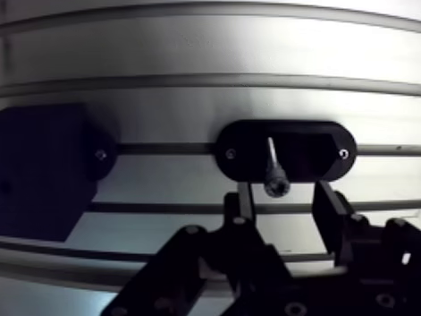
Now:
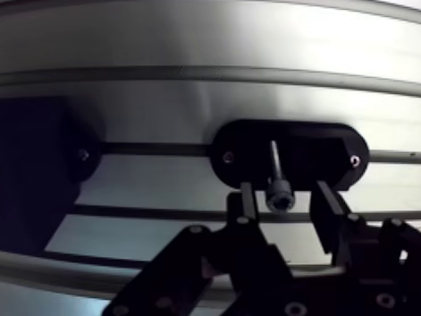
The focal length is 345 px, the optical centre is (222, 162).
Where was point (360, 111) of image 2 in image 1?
[347, 109]
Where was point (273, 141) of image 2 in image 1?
[269, 138]
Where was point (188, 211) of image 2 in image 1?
[195, 205]
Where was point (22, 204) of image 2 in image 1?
[49, 195]
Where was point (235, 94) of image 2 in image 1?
[235, 98]
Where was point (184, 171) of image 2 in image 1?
[191, 168]
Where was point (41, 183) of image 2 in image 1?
[65, 178]
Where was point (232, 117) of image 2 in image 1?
[234, 118]
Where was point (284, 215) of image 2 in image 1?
[283, 206]
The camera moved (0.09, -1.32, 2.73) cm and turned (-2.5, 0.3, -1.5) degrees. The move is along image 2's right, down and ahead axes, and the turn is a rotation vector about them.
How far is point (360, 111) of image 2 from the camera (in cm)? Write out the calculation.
Same point in image 1: (347, 109)
Lens distortion: too large to triangulate
Depth ≈ 20.9 cm
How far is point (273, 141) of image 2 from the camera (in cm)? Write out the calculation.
Same point in image 1: (269, 138)
Lens distortion: small
With the camera's turn undone = (269, 138) rotated by (2.5, -0.3, 1.5) degrees = (268, 124)
Shift in y = 124 − 141 = -17 px
Pixels from centre = 124 − 162 = -38 px
Depth = (focal length × move down − pixels from centre × move ahead) ÷ shift = (345 × (-1.32) − (-38) × 2.73) ÷ (-17) = (-455.4 − (-103.74)) ÷ (-17) = -351.66 ÷ (-17) = 20.7 cm
